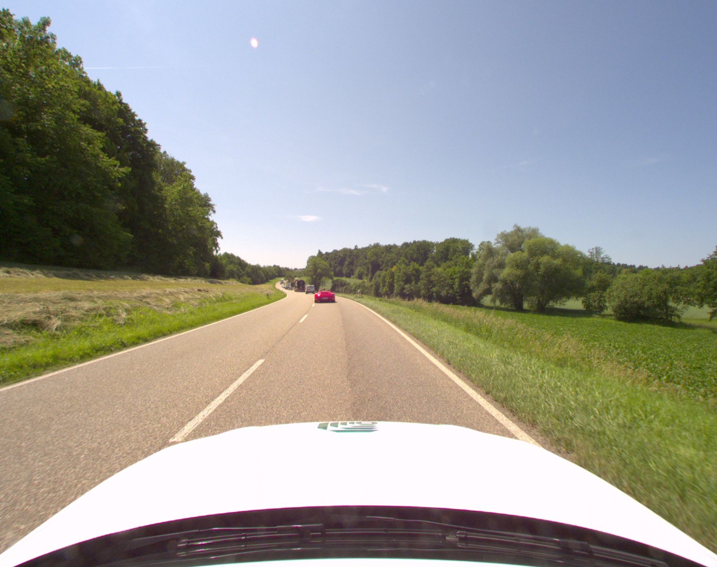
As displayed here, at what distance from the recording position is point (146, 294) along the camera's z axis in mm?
18373

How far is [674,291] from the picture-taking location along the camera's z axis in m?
71.3

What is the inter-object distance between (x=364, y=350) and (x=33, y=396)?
5.96 metres

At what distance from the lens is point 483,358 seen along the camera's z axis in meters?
6.68

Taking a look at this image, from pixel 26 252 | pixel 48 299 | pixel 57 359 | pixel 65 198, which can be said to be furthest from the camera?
pixel 65 198

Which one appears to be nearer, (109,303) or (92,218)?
(109,303)

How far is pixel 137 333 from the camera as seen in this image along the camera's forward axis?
34.8 feet

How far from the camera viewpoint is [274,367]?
6.78m

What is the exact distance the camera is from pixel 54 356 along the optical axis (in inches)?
294

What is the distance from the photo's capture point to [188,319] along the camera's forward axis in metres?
15.5

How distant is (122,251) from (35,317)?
90.7 ft

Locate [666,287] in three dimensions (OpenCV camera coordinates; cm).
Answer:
(5656, 68, 7088)

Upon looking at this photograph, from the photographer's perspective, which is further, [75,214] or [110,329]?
[75,214]

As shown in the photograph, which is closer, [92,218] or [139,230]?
[92,218]

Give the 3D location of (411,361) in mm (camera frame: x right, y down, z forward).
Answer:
(1003, 1496, 7240)

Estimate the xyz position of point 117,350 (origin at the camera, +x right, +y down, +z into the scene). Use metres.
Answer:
(-6.27, 1.69, 9.22)

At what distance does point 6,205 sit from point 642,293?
97.0 m

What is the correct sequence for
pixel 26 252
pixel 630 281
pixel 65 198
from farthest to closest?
pixel 630 281 → pixel 65 198 → pixel 26 252

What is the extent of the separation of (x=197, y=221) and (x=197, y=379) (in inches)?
1841

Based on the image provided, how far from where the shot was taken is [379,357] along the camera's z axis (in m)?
7.59

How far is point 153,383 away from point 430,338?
614 centimetres

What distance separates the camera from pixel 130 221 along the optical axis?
130 feet

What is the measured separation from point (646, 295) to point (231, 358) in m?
91.7
